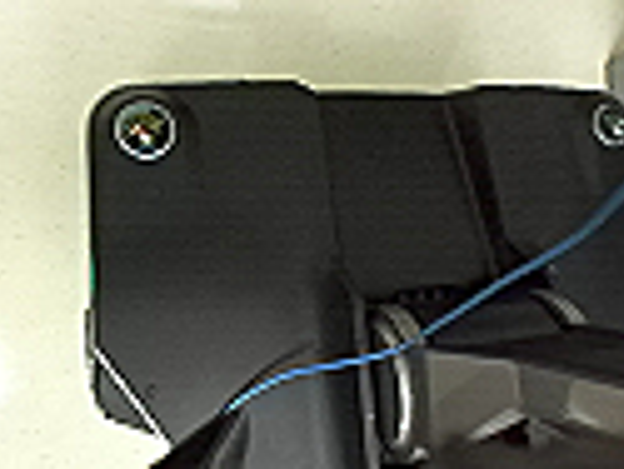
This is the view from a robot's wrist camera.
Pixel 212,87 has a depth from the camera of 44.1 centimeters.
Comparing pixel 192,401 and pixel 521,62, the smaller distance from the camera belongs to pixel 192,401.
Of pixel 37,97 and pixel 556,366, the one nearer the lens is pixel 556,366.
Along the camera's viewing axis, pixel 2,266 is 64.2 centimeters out.
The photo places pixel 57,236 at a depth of 66.1 centimeters.
